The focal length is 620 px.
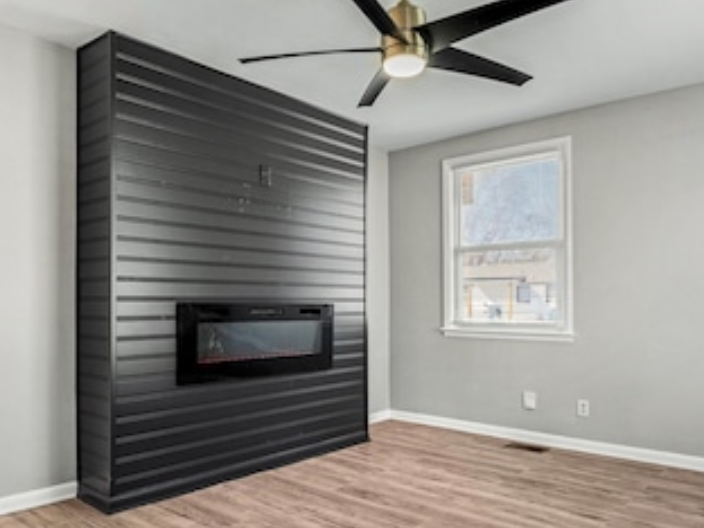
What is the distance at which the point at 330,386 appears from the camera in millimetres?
4644

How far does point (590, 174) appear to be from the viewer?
473cm

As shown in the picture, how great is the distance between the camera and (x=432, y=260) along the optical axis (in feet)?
18.4

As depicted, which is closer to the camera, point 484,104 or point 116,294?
point 116,294

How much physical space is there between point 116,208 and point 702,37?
3.32 m

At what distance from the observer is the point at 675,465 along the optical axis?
4204mm

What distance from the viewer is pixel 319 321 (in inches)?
179

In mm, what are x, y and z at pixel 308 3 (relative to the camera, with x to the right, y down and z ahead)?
(-225, -1249, 3078)

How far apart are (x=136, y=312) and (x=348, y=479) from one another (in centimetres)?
166

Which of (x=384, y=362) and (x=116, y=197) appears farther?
(x=384, y=362)

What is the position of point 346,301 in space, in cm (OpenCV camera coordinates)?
(-6, 31, 485)

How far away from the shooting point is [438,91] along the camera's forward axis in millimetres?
4338

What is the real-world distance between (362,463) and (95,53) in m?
3.05

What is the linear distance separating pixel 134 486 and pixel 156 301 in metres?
1.02

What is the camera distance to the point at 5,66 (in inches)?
129

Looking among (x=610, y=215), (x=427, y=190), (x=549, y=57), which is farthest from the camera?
(x=427, y=190)

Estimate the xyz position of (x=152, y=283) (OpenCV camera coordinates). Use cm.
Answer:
(-114, 12, 345)

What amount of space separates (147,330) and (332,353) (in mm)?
1629

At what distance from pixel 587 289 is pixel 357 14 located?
270 cm

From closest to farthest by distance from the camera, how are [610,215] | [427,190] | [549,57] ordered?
1. [549,57]
2. [610,215]
3. [427,190]

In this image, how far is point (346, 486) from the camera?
3674 mm

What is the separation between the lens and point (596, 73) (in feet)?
13.4

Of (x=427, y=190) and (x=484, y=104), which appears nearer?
(x=484, y=104)
